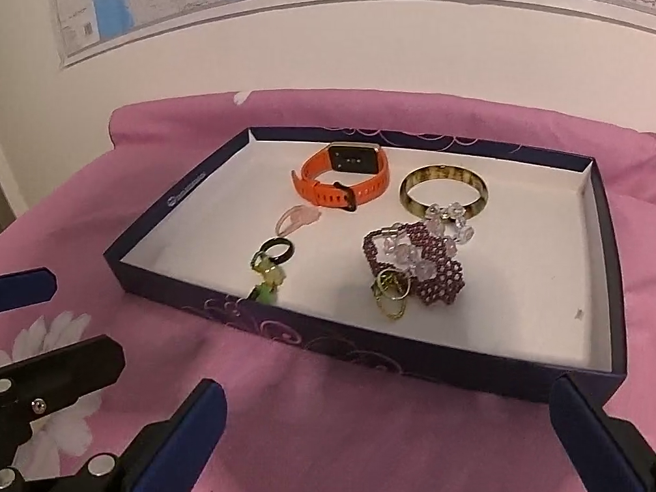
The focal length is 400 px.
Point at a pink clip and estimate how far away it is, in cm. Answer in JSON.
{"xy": [298, 219], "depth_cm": 26.5}
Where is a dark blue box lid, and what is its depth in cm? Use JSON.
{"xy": [358, 341], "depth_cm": 17.0}
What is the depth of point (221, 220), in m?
0.275
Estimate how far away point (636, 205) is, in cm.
25.9
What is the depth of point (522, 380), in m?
0.153
